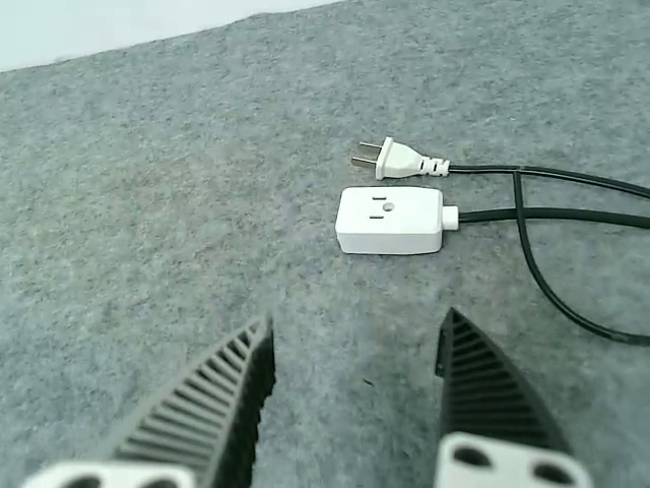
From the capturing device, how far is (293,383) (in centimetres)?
20.0

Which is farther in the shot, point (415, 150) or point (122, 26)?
point (122, 26)

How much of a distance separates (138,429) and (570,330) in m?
0.171

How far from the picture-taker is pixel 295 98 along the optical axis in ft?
1.066

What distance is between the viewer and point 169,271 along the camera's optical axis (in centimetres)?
25.2

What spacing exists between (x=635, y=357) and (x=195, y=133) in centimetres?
28.3

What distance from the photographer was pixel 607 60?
282 mm

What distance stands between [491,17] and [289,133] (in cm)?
17.4

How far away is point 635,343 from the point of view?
0.588 ft

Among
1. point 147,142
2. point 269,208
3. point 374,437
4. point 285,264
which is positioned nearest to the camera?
point 374,437

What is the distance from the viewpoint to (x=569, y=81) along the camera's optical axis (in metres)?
0.278

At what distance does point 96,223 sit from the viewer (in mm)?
287

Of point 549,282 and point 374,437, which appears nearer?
point 374,437

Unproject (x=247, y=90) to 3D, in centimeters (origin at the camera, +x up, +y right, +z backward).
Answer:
(11.4, -5.6, -34.2)

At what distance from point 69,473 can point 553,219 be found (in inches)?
8.58

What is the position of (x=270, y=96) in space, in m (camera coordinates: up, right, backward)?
(0.107, -0.038, -0.333)

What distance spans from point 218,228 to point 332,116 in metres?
0.109

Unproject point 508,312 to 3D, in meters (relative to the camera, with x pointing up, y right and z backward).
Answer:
(-0.030, 0.080, -0.199)

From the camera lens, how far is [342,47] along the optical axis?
13.89 inches

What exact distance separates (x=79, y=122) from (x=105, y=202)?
0.351ft

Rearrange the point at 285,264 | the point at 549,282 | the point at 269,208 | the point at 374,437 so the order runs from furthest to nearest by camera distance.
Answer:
the point at 269,208 > the point at 285,264 > the point at 549,282 > the point at 374,437

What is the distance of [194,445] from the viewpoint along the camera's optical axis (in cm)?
8.1

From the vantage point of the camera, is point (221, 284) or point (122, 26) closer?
point (221, 284)
